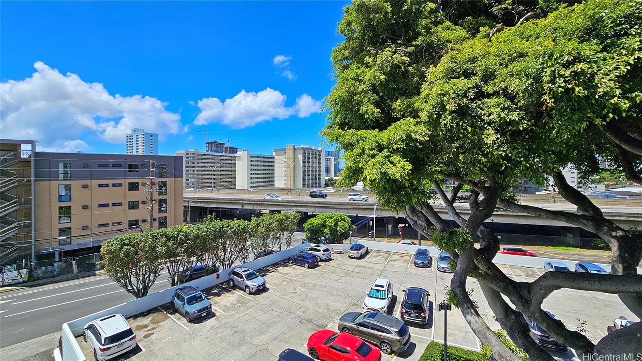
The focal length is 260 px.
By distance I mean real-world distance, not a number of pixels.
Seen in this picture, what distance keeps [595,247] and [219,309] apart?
4061 cm

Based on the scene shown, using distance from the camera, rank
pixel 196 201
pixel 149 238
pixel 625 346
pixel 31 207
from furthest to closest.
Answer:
pixel 196 201, pixel 31 207, pixel 149 238, pixel 625 346

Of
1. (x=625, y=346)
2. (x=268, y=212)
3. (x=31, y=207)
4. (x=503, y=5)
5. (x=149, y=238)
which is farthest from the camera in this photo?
(x=268, y=212)

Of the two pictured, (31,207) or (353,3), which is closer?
(353,3)

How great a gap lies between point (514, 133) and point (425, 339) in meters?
11.2

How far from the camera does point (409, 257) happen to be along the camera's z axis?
25891 mm

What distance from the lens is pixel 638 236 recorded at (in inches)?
217

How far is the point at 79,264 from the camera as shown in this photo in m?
28.3

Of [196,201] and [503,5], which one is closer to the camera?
[503,5]

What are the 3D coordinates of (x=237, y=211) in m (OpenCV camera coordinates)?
(-19.28, 7.29, 61.06)

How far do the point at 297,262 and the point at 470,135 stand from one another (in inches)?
836

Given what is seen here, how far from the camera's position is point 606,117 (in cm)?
449

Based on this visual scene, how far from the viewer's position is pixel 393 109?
7.02m

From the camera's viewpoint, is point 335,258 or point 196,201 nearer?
point 335,258

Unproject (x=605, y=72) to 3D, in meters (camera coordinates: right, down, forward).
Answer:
(3.89, -1.48, 3.61)

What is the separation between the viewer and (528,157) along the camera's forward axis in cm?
498

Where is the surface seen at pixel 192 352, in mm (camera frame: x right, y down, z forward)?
(-5646, 7591, 11617)

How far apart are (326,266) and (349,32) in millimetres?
19692

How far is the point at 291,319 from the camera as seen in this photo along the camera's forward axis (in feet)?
46.9

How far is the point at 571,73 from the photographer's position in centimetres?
381

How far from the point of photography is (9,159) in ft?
89.6

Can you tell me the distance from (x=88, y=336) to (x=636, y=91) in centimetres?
1936

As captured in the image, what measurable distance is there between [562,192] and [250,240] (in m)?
21.7
